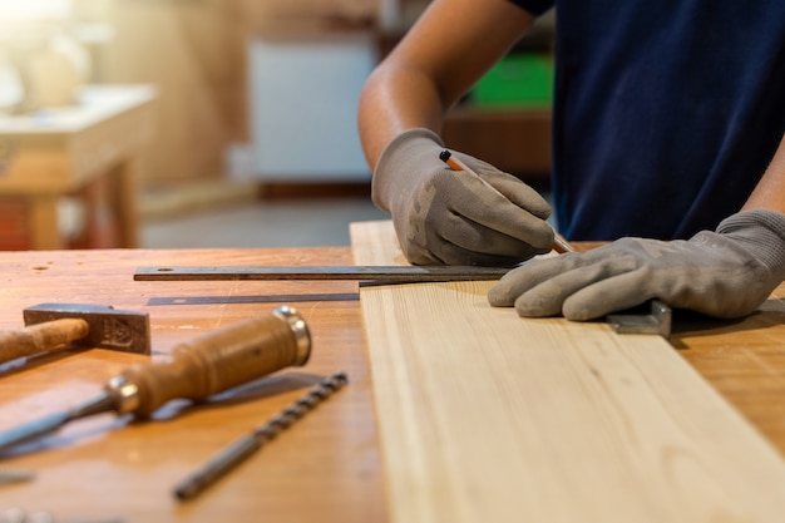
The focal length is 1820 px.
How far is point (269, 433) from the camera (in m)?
1.25
